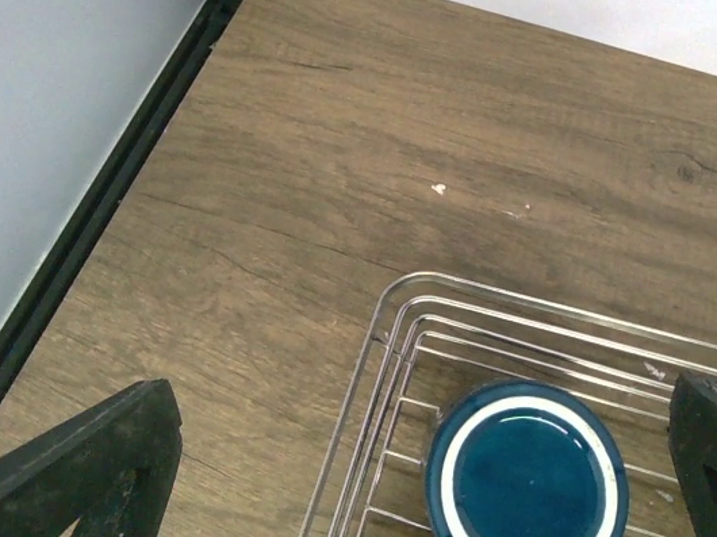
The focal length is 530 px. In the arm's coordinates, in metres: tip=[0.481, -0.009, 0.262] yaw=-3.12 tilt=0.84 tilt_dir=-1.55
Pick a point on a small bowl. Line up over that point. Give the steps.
Small bowl: at (525, 461)
Spot straight below the gripper: (427, 432)
Error right in the image: about 0.040 m
Error up in the image: about -0.013 m
Image right, in the arm's axes = (cos(yaw), sin(yaw)) = (cos(-3.12), sin(-3.12)) = (-1.000, -0.022)
Image up, in the arm's axes = (-sin(yaw), cos(yaw)) = (0.022, -1.000)
Move = error right * image right + error up * image up = 0.040 * (-1.000, -0.022) + (-0.013) * (0.022, -1.000) = (-0.040, 0.012) m
Goal = tip + move = (0.481, -0.009) + (-0.040, 0.012) = (0.441, 0.003) m
Length of the move = sqrt((-0.040)^2 + 0.012^2) = 0.042 m
Lined up before the move (within 0.02 m)? 0.042 >= 0.02, so no
